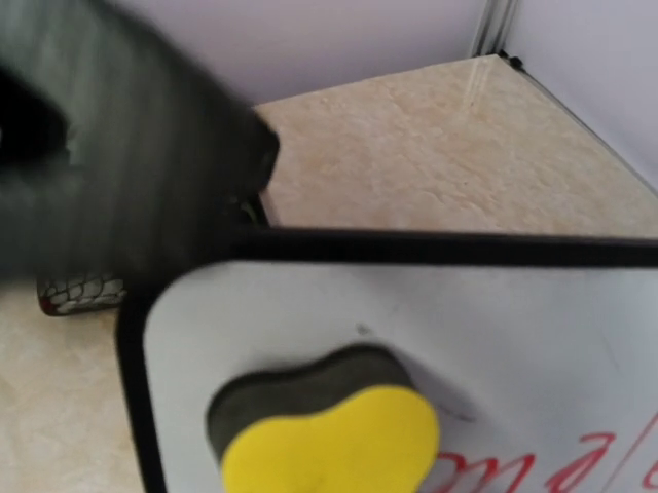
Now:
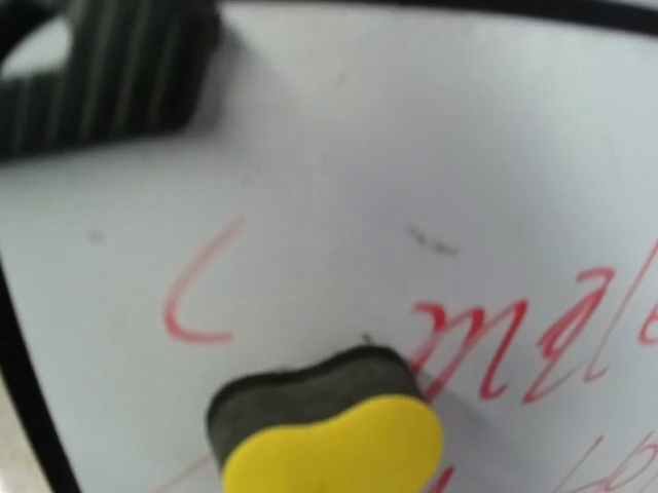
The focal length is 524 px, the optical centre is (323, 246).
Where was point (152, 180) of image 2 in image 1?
[238, 356]
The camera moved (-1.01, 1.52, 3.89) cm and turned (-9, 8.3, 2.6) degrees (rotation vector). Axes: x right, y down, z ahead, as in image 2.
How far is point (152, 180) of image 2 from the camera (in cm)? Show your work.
Same point in image 1: (238, 356)
Lens distortion: small
Corrected for the turn = (238, 356) rotated by (9, -8.3, -2.6) degrees = (164, 280)
Disparity in y = 280 - 180 = 100 px
Pixels from centre = 280 - 246 = 34 px
Depth = (focal length * move down - pixels from centre * move ahead) / disparity = (524 * 1.52 - 34 * 3.89) / 100 = (796.48 - 132.26) / 100 = 664.22 / 100 = 6.6 cm
